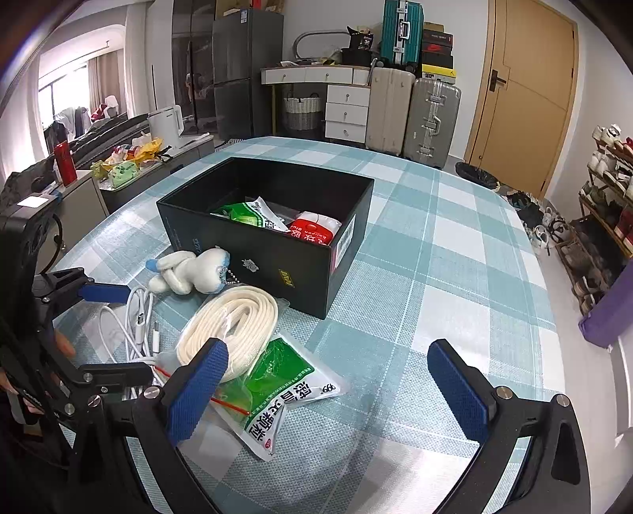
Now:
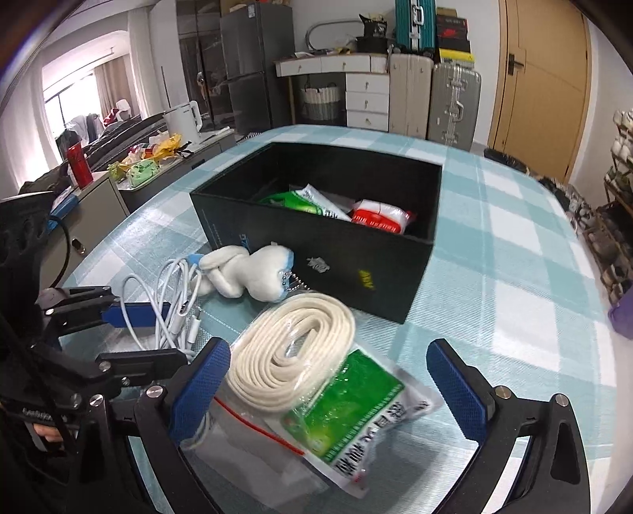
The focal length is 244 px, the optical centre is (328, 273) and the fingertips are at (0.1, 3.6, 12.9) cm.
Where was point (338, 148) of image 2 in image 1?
[290, 165]
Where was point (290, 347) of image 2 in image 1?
[227, 328]
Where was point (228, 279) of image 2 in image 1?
[180, 278]
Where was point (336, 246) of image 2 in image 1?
[264, 250]
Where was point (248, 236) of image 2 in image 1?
[200, 240]
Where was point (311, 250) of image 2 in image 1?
[245, 253]
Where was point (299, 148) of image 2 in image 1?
[255, 164]
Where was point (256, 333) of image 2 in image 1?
[201, 319]
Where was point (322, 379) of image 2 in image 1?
[249, 359]
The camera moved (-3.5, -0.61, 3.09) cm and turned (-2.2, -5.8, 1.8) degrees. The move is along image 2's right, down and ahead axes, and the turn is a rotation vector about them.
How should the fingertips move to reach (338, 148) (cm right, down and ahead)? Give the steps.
Same point in image 1: (290, 165)
Lens distortion: too large to triangulate
Depth by eye ≈ 20.9 cm
Right of the camera ≈ 0.9 cm
Down from the camera ≈ -11.9 cm
Offset = (right, down, depth) - fingertips = (0.9, -11.9, 20.9) - (0.1, 3.6, 12.9) = (0.8, -15.5, 8.0) cm
If I closed now, would that point be between the fingertips? no
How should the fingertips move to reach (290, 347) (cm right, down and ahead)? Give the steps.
Same point in image 1: (227, 328)
Lens distortion: too large to triangulate
Depth by eye ≈ 13.7 cm
Right of the camera ≈ -2.2 cm
Down from the camera ≈ 4.3 cm
Offset = (right, down, depth) - fingertips = (-2.2, 4.3, 13.7) - (0.1, 3.6, 12.9) = (-2.3, 0.7, 0.8) cm
If I closed now, would that point be between the fingertips? maybe
